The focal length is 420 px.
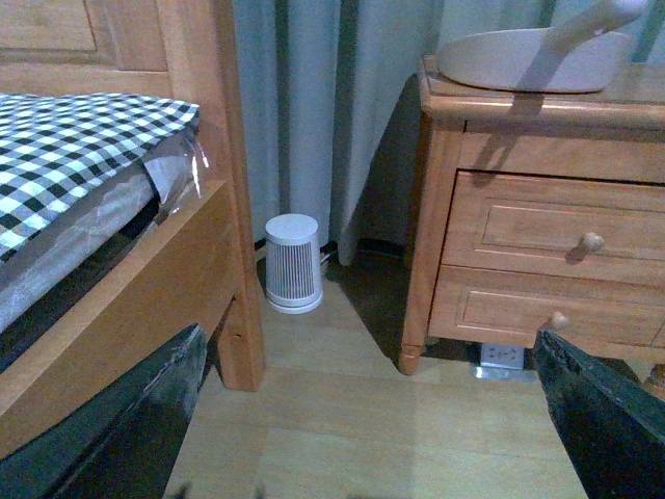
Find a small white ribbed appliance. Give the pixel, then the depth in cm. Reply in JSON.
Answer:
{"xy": [292, 263], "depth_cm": 87.4}

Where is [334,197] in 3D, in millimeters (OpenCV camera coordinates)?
(4, -135, 964)

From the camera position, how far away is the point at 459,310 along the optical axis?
2.102ft

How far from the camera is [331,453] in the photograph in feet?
2.114

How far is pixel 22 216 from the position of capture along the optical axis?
9.63 inches

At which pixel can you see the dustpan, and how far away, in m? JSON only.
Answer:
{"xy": [535, 57], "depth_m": 0.460}

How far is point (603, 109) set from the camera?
456 mm

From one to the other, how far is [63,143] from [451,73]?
468 mm

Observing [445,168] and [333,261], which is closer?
[445,168]

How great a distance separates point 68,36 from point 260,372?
53.4cm

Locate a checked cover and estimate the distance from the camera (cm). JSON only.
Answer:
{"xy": [73, 146], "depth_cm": 30.3}

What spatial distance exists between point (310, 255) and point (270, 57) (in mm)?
410

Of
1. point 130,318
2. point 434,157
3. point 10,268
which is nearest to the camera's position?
point 10,268

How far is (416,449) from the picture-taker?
0.650 metres

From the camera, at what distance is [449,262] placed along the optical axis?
1.964ft

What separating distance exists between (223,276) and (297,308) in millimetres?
444

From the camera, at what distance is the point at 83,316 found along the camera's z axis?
27.1 cm

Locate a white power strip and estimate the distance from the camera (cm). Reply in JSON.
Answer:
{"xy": [501, 357], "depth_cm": 76.1}

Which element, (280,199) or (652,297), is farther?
(280,199)

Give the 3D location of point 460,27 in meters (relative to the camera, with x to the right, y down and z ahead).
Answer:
(0.225, -0.399, 0.721)

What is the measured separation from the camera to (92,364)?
0.872ft
